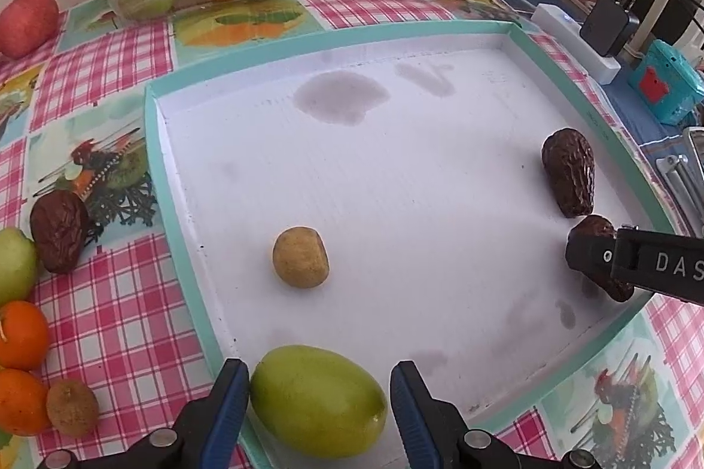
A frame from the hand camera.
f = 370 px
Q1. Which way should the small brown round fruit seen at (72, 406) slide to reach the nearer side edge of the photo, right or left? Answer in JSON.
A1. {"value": "left"}

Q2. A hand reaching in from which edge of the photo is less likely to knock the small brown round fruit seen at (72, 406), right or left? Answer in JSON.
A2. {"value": "right"}

